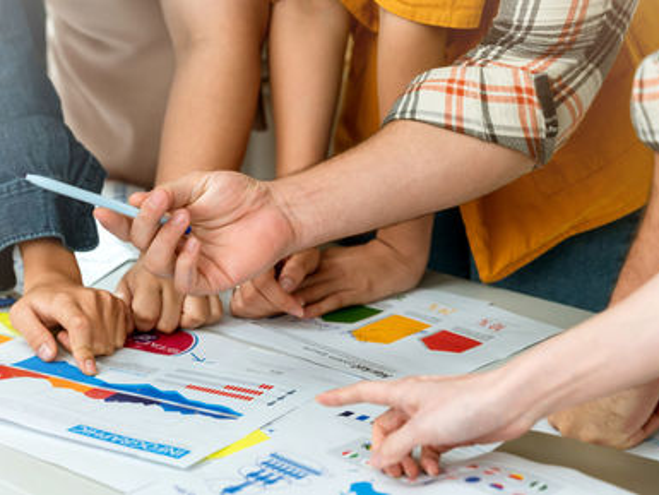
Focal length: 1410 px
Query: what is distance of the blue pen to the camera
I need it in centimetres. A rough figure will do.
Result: 100 cm
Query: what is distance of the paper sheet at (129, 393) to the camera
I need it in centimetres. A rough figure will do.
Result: 100 cm
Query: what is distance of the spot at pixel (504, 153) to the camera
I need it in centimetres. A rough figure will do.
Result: 110 cm
